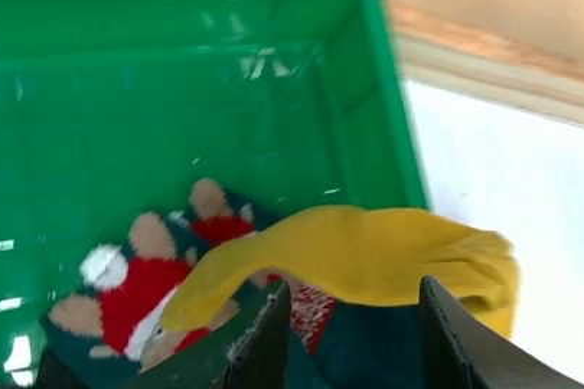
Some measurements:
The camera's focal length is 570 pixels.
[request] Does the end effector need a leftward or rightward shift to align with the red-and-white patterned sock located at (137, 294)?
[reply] Left, that's it.
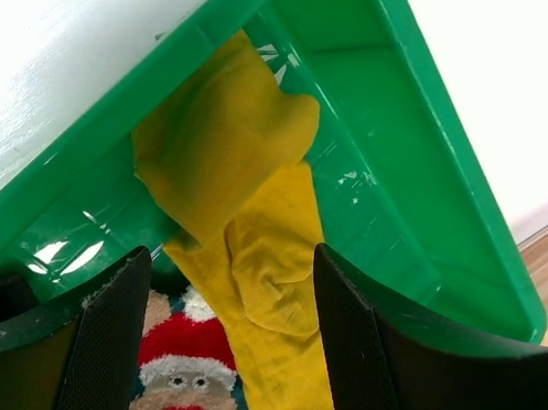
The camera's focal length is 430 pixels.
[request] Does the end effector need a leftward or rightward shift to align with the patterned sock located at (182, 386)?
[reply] Left, that's it.
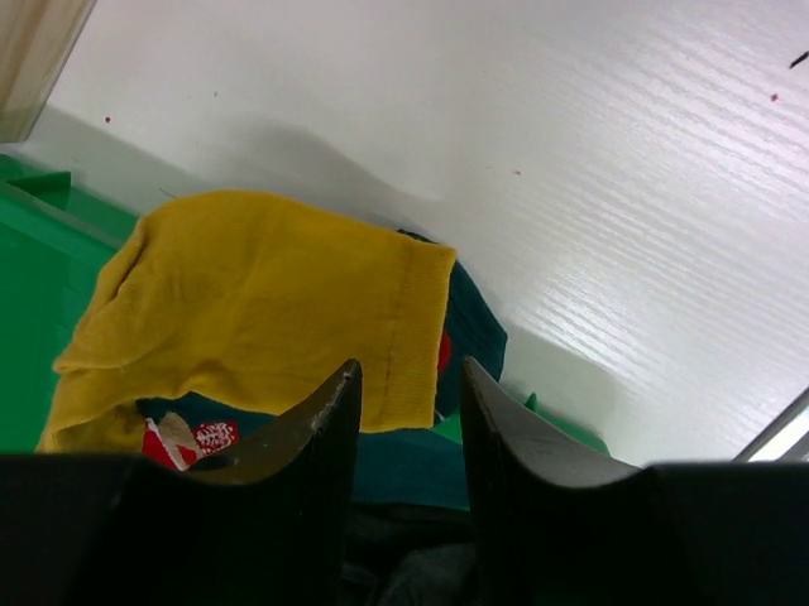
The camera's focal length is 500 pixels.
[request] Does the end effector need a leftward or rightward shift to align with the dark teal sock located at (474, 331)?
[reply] Right, that's it.
